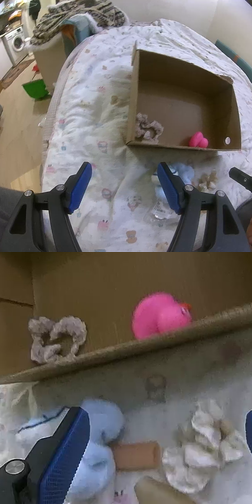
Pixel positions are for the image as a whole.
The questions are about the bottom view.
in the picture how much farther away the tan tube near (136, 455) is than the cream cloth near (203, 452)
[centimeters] 4.9
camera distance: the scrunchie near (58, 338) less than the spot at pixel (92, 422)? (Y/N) N
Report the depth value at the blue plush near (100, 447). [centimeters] 20.6
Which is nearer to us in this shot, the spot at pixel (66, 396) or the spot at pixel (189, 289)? spot at pixel (189, 289)
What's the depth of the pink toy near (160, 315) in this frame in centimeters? 21.3
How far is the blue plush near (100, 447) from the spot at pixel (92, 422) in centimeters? 2.1
